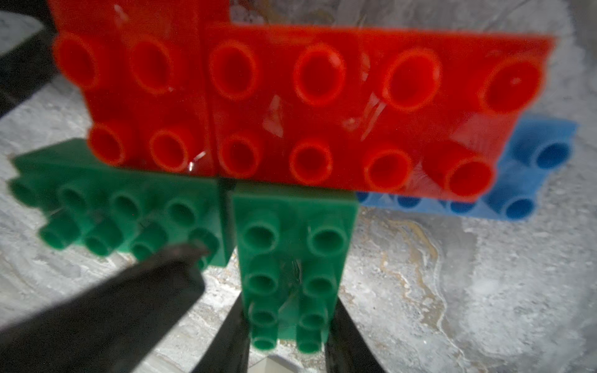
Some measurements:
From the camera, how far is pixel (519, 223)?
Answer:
0.096 metres
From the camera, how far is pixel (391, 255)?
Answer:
0.111 metres
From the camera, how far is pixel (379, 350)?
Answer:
0.148 metres
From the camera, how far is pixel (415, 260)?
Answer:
0.111 metres
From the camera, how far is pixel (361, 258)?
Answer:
0.114 metres
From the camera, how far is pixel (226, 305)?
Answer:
0.144 metres
